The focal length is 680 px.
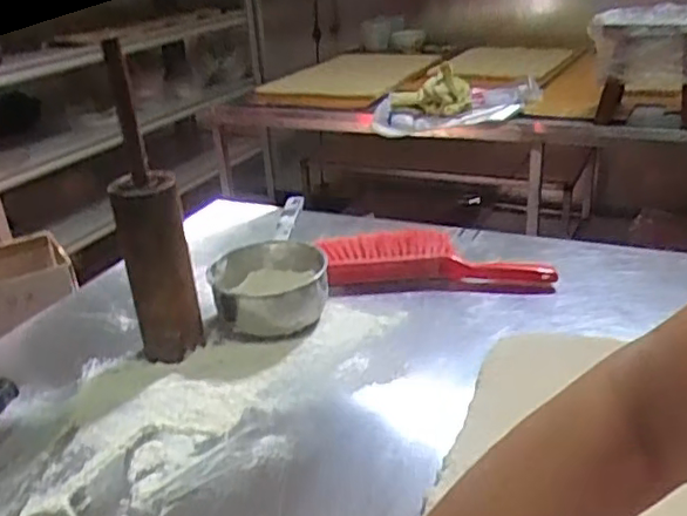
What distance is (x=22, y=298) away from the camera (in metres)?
1.366

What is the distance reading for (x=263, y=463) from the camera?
28.46 inches

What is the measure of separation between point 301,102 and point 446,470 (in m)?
1.886

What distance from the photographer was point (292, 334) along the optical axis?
92.8 centimetres

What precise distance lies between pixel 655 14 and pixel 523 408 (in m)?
1.335

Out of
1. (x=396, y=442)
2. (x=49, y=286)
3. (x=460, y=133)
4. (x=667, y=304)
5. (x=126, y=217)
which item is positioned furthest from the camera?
(x=460, y=133)

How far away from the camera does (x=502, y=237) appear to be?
1171 mm

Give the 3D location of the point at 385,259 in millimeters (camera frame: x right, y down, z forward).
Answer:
(64, 3, 1054)

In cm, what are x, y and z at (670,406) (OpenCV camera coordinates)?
(15.5, 7.0, 32.3)

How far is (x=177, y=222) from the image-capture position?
83.8 cm

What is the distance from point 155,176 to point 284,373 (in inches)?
11.74

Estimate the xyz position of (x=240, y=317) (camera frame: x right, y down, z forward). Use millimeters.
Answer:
(-141, 82, 941)

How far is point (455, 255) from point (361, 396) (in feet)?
1.064

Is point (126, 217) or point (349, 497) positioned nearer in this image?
point (349, 497)

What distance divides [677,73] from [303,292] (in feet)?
4.033

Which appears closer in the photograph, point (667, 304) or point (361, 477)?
point (361, 477)

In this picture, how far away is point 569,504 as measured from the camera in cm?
34.3

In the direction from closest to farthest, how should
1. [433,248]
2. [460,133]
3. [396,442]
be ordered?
[396,442] < [433,248] < [460,133]

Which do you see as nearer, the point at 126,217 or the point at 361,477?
the point at 361,477

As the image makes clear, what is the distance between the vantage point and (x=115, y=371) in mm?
908

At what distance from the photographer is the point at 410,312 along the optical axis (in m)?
0.985

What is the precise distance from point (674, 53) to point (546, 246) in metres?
0.855

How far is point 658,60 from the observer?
1.592 m
